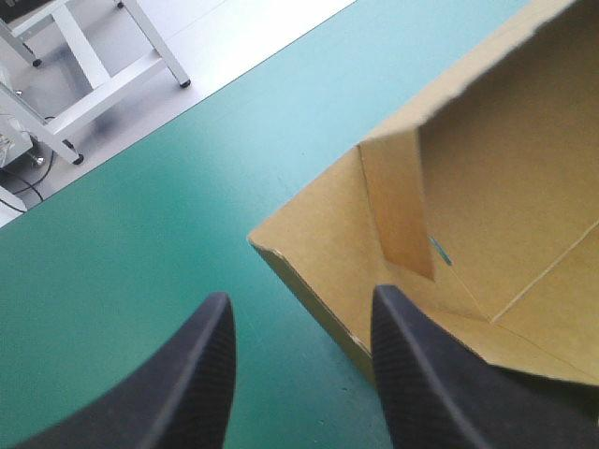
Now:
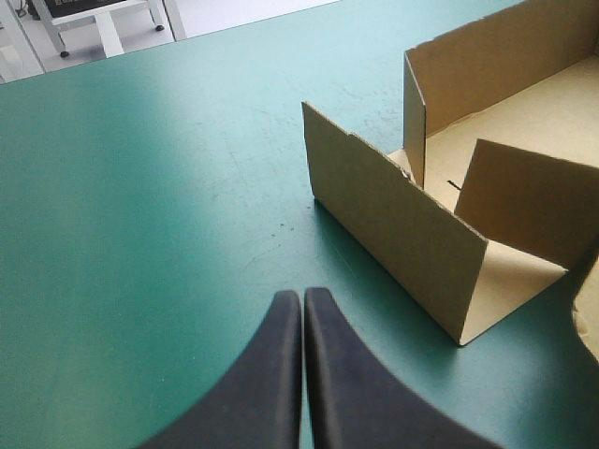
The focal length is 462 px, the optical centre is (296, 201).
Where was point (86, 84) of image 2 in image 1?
[74, 226]
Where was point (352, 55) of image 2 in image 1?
[342, 126]
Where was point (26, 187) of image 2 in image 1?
[50, 399]
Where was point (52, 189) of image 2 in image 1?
[75, 398]
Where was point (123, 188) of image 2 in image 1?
hidden
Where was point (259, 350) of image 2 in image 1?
on the gripper
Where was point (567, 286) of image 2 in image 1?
out of view
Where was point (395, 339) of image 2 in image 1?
out of view
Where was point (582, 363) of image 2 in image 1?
out of view
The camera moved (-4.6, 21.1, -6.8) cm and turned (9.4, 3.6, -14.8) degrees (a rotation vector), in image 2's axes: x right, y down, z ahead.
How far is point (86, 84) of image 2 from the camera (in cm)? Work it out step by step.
In image 1: (74, 226)
Lens distortion: small
Without the rotation = (74, 226) rotated by (-9.4, -3.6, 14.8) degrees = (25, 240)
Shift in y = 240 - 84 = 156 px
Pixels from centre = 240 - 201 = 39 px
Depth = (focal length * move down - pixels from centre * move ahead) / shift = (462 * 21.1 - 39 * (-6.8)) / 156 = (9748.2 - (-265.2)) / 156 = 10013.4 / 156 = 64.2 cm
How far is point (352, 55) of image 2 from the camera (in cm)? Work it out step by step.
In image 1: (342, 126)
Lens distortion: small
Without the rotation = (342, 126) rotated by (-9.4, -3.6, 14.8) degrees = (320, 212)
Shift in y = 212 - 55 = 157 px
Pixels from centre = 212 - 201 = 11 px
Depth = (focal length * move down - pixels from centre * move ahead) / shift = (462 * 21.1 - 11 * (-6.8)) / 157 = (9748.2 - (-74.8)) / 157 = 9823 / 157 = 62.6 cm
